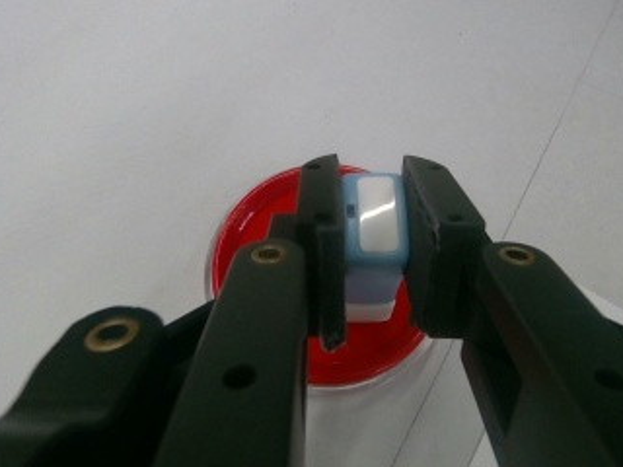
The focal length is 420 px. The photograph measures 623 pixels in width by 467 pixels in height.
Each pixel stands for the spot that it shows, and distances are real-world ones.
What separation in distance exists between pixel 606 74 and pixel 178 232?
0.675ft

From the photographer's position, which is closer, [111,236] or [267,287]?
[267,287]

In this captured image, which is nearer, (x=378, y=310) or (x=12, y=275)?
(x=378, y=310)

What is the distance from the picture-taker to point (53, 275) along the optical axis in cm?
15.1

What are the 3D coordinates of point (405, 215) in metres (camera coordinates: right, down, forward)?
(0.023, -0.005, 0.103)

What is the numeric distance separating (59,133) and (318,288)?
5.66 inches

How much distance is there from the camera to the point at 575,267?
0.15 meters

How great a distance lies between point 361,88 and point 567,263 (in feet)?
0.36

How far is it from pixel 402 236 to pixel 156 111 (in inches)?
5.05

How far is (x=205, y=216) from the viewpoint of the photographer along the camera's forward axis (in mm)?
160

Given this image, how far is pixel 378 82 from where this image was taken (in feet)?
0.62

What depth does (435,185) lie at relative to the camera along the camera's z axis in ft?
0.32

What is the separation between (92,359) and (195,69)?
6.34 inches

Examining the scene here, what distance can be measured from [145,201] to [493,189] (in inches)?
5.32

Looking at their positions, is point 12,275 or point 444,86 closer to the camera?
point 12,275

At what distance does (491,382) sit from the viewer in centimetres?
7.5

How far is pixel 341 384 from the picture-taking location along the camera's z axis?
0.12 meters

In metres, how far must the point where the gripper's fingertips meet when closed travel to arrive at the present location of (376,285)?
0.02

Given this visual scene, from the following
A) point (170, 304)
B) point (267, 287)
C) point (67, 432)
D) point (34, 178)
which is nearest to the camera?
point (67, 432)

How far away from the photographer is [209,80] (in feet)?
0.62

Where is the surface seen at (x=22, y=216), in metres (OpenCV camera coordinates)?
(-0.105, -0.006, 0.161)

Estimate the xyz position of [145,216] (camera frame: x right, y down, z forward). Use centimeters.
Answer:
(-6.1, -0.6, 16.0)

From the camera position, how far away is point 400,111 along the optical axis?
0.18m

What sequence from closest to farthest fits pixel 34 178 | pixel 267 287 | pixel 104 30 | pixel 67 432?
pixel 67 432 → pixel 267 287 → pixel 34 178 → pixel 104 30

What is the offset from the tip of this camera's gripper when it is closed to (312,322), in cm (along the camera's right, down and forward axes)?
(-1.2, 2.4, -1.4)

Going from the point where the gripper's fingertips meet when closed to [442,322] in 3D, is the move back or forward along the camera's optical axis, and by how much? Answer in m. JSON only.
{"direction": "back", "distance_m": 0.017}

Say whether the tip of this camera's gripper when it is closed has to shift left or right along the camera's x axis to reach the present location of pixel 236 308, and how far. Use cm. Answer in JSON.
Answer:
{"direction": "left", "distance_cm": 2.4}
